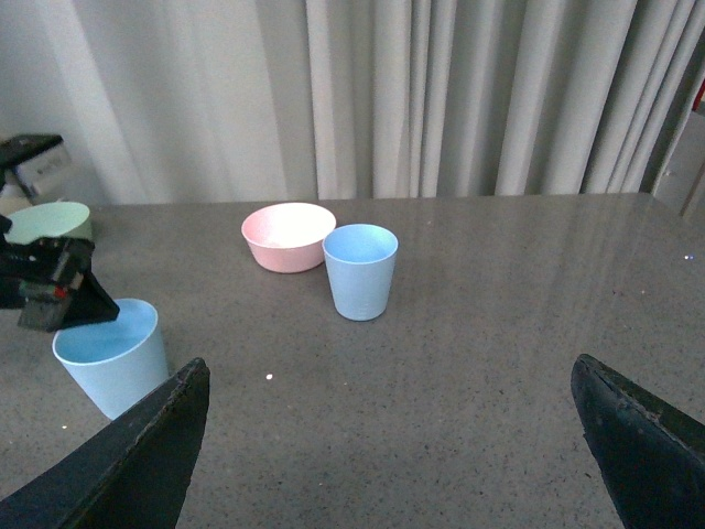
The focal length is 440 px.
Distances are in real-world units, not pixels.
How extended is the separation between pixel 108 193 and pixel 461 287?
60.1 centimetres

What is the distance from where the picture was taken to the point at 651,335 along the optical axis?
1.456 feet

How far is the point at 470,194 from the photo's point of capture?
2.484 feet

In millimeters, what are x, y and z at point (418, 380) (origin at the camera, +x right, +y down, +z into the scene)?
(59, 101, 399)

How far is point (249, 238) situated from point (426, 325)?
0.799 ft

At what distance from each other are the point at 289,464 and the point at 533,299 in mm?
323

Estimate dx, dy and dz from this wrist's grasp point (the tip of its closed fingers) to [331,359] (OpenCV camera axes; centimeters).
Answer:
(-2.9, 6.4, 32.3)

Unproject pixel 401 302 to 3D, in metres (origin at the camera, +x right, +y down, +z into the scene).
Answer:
(0.055, 0.037, 0.496)

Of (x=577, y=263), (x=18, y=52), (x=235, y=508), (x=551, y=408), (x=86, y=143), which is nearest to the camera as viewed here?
(x=235, y=508)

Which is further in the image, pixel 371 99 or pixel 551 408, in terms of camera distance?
pixel 371 99

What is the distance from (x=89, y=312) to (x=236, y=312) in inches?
6.61

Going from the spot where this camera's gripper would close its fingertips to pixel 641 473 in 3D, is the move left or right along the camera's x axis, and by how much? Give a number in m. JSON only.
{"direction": "right", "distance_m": 0.045}

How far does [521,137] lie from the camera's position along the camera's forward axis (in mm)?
677

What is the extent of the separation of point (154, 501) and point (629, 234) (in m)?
0.694

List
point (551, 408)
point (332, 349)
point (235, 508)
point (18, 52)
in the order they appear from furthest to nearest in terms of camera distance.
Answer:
point (18, 52), point (332, 349), point (551, 408), point (235, 508)

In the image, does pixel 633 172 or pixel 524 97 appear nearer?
pixel 524 97

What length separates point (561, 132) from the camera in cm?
68.3

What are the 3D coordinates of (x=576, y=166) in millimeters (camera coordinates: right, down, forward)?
(359, -165, 699)

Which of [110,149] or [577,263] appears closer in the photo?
[577,263]

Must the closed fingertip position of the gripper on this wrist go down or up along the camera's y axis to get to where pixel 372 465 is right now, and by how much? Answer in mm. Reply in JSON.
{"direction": "down", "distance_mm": 126}

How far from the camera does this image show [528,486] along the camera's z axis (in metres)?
0.315

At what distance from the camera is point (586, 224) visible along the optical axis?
64.0cm

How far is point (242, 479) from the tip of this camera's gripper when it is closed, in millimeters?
275

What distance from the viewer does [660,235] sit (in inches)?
24.11

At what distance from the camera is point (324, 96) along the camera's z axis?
626mm

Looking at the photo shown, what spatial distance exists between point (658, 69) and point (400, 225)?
412 millimetres

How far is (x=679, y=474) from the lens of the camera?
0.233 feet
